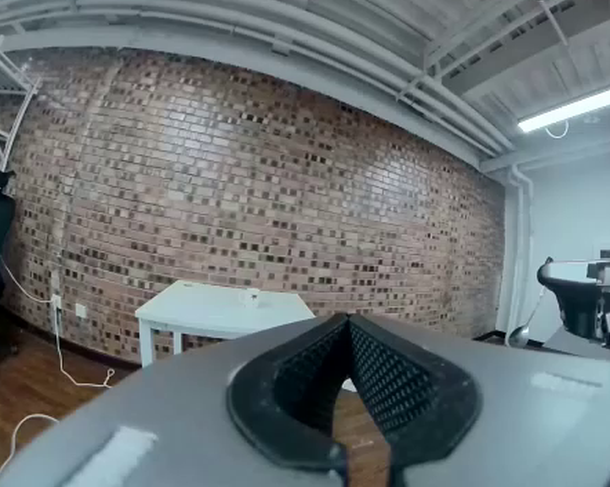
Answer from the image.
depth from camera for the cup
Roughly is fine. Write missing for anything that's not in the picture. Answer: About 106 centimetres.
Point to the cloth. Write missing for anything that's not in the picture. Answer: missing
